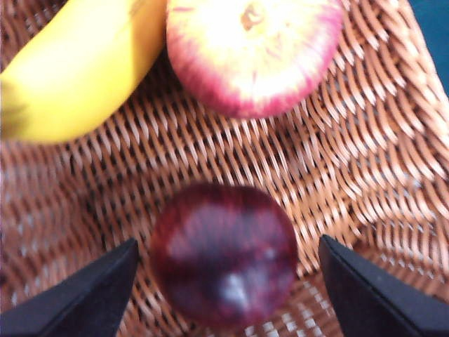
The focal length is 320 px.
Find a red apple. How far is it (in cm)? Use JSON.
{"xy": [223, 249], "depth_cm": 11.2}
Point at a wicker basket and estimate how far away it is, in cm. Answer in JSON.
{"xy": [354, 163], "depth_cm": 16.8}
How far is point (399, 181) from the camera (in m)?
0.152
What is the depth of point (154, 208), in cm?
17.3
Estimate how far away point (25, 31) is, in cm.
16.4
